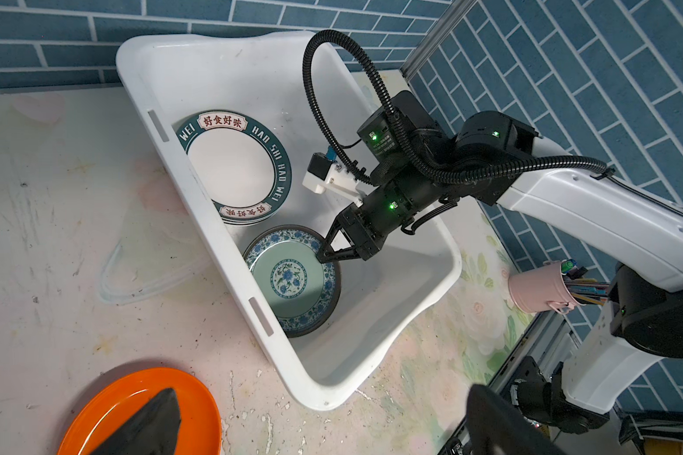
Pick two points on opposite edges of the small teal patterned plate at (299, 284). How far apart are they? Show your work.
True size ≈ 14.4 cm
Opposite edges: (273, 229), (324, 321)
Apparent size = sqrt((324 - 273)^2 + (321 - 229)^2) = 105 px
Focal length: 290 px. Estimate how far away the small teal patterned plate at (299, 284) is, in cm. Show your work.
Depth = focal length * true size / apparent size = 290 * 14.4 / 105 = 39.8 cm
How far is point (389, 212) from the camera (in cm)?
35.5
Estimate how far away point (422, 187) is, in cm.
32.7
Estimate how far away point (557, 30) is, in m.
0.615
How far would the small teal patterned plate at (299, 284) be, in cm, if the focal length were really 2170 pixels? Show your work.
Depth = focal length * true size / apparent size = 2170 * 14.4 / 105 = 297.6 cm
